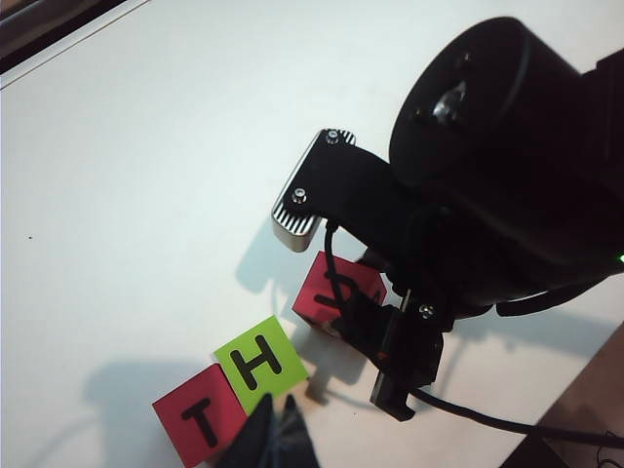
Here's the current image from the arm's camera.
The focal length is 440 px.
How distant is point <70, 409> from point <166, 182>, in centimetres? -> 20cm
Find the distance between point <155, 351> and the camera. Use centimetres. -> 37cm
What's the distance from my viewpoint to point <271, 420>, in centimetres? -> 9cm
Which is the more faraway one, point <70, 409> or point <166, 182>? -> point <166, 182>
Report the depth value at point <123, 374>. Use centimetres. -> 36cm
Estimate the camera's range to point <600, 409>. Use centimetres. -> 108cm
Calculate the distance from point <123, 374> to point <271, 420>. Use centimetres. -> 31cm
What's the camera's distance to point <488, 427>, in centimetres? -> 36cm
